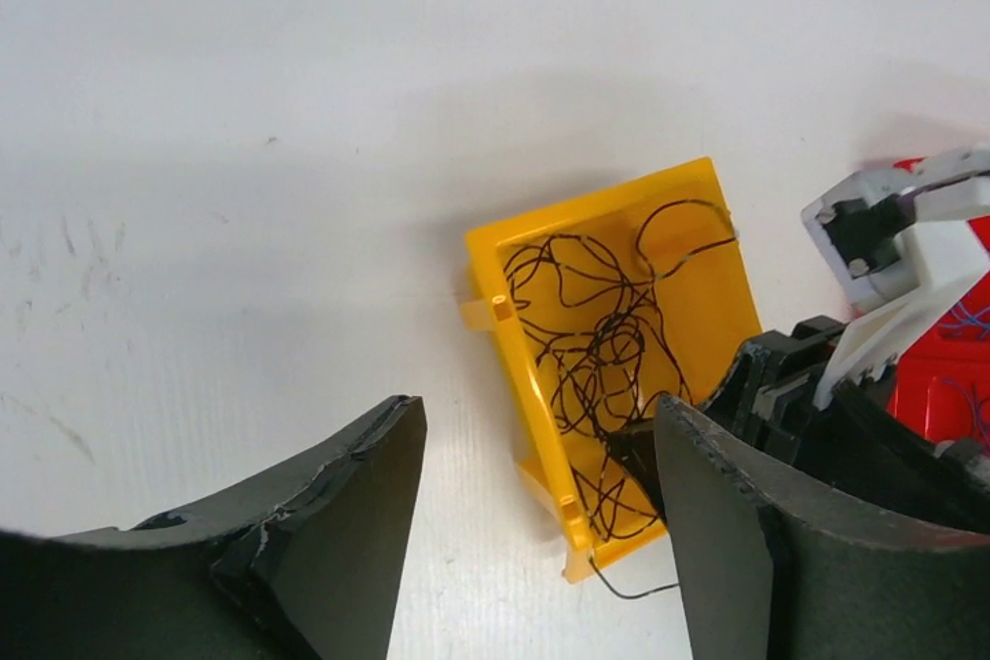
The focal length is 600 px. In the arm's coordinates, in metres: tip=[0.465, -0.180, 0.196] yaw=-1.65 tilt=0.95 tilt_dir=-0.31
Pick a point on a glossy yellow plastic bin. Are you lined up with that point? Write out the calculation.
Glossy yellow plastic bin: pixel (704, 294)
Going straight down, the gripper lands at: (443, 384)
Error right in the image ≈ 0.115 m
Error up in the image ≈ 0.044 m
Image right, in the arm's axes = (cos(yaw), sin(yaw)) = (cos(-1.65), sin(-1.65)) = (-0.079, -0.997)
Image up, in the arm's axes = (-sin(yaw), cos(yaw)) = (0.997, -0.079)
Move = error right · image right + error up · image up = 0.115 · (-0.079, -0.997) + 0.044 · (0.997, -0.079) = (0.035, -0.118) m
Target = tip + move = (0.465, -0.180) + (0.035, -0.118) = (0.500, -0.298) m
Length of the move = √(0.035² + (-0.118)²) = 0.123 m
Lined up (within 0.02 m)? 0.123 ≥ 0.02, so no
